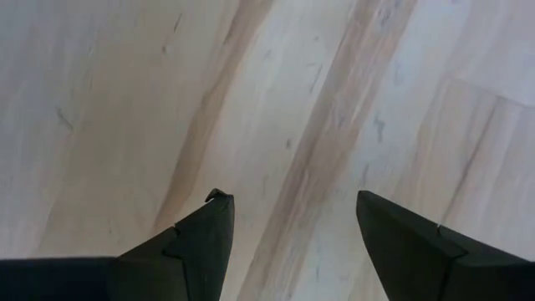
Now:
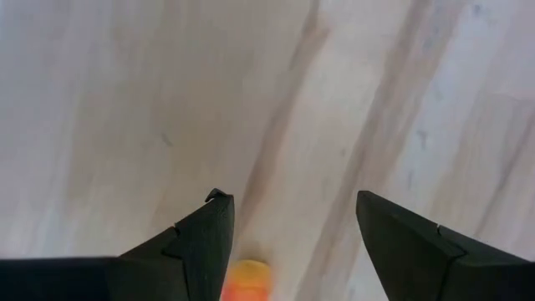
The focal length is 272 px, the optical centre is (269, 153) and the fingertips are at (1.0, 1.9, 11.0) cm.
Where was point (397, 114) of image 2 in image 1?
[352, 99]
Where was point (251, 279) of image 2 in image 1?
out of view
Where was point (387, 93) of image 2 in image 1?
[341, 74]
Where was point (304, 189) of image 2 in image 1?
[241, 186]
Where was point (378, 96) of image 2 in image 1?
[330, 78]
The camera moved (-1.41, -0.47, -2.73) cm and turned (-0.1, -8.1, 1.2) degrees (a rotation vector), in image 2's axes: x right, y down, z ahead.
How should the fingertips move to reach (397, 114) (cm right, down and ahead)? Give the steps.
Match in image 1: (352, 99)
Lens distortion: small
Without the rotation = (352, 99) rotated by (0.1, 8.1, -1.2) degrees = (395, 93)
Shift in y = 93 - 114 = -21 px
Pixels from centre = 93 - 153 = -60 px
Depth = (focal length * move down - pixels from centre * move ahead) / shift = (272 * (-0.47) - (-60) * (-2.73)) / (-21) = (-127.84 - 163.8) / (-21) = -291.64 / (-21) = 13.9 cm
Right of the camera = (x - centre x) * depth / focal length = (397 - 269) * 13.9 / 272 = 6.5 cm
Down from the camera = (y - centre y) * depth / focal length = (114 - 153) * 13.9 / 272 = -2.0 cm
Offset = (right, down, depth) - fingertips = (6.5, -2.0, 13.9) - (1.0, 1.9, 11.0) = (5.5, -3.9, 2.9) cm
Between the fingers? no
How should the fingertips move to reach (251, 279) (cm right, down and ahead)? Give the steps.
Match in image 1: out of view, so can't triangulate
Depth ≈ 13.8 cm
Right of the camera = (x - centre x) * depth / focal length = (251 - 269) * 13.8 / 272 = -0.9 cm
Down from the camera = (y - centre y) * depth / focal length = (279 - 153) * 13.8 / 272 = 6.4 cm
Offset = (right, down, depth) - fingertips = (-0.9, 6.4, 13.8) - (1.0, 1.9, 11.0) = (-1.9, 4.5, 2.8) cm
Between the fingers? no
